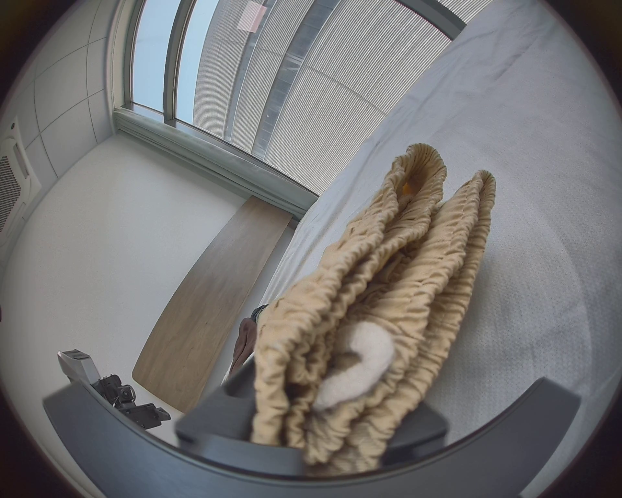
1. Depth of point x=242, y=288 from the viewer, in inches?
Approximately 37.9 inches.
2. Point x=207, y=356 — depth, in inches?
Approximately 27.9 inches.
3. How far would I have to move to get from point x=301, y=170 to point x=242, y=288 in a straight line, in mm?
Approximately 896 millimeters.
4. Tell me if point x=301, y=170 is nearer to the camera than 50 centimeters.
No.
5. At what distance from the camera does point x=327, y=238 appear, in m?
Approximately 0.436 meters.
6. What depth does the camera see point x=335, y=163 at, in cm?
Approximately 101.9 centimeters.
